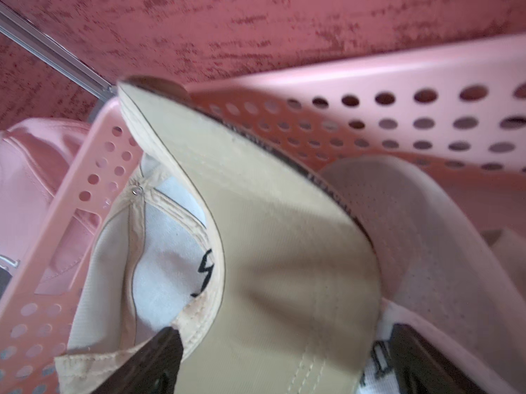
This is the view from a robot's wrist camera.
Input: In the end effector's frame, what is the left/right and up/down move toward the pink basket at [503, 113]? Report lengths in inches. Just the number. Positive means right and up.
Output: 3.1, 3.1
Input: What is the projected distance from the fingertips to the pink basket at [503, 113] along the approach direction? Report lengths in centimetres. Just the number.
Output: 2.9
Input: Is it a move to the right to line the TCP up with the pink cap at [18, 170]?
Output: No.
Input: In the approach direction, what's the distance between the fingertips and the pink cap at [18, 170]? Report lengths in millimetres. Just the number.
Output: 157
